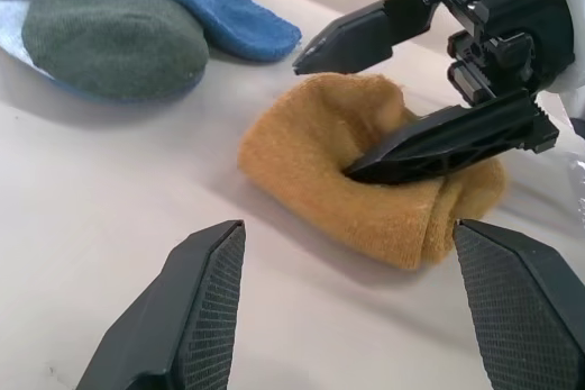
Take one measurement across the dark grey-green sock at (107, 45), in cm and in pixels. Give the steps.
Actual size ≈ 7.0 cm
Opposite edges: (24, 44), (206, 47)
Apparent size = √((206 − 24)² + (47 − 44)²) = 182 px
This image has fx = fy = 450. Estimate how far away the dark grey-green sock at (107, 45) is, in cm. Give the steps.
Distance from the camera = focal length × actual size / apparent size = 450 × 7.0 / 182 = 17.3 cm
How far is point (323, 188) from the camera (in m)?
0.161
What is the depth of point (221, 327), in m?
0.080
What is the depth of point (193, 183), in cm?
16.9
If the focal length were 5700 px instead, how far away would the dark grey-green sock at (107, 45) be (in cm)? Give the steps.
Distance from the camera = focal length × actual size / apparent size = 5700 × 7.0 / 182 = 219.2 cm
